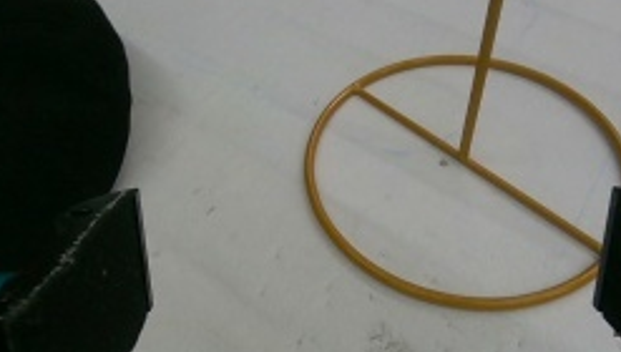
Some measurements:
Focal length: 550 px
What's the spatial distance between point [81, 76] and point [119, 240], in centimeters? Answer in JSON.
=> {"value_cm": 19.5}
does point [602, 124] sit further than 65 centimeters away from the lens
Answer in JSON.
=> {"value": false}
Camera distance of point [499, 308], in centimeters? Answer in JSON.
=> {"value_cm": 21.8}
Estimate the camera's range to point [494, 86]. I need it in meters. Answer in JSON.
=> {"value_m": 0.303}
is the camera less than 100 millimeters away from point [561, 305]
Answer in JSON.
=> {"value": false}
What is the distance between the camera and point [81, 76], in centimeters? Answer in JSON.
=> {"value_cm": 25.8}
